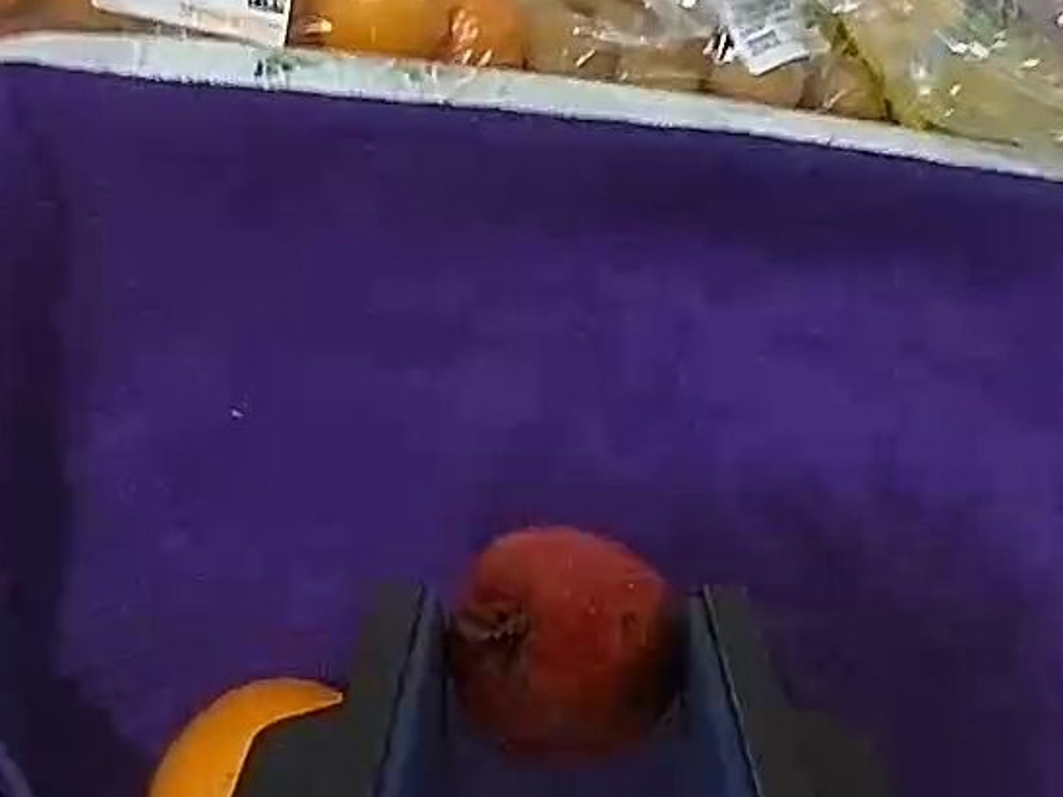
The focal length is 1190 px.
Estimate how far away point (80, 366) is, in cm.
21.3
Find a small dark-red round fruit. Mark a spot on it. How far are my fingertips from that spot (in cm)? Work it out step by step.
Where the fingertips would meet: pixel (557, 627), depth ≈ 13.1 cm
Small dark-red round fruit: pixel (562, 641), depth ≈ 11.8 cm
Ahead = object depth - fingertip depth = 11.8 - 13.1 = -1.3 cm
Right of the fingertips ≈ 0.1 cm
Down from the fingertips ≈ -0.2 cm
Distance = √(ahead² + right² + down²) = √((-1.3)² + 0.1² + (-0.2)²) = 1.3 cm
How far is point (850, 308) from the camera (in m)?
0.294
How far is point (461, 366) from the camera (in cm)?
24.7
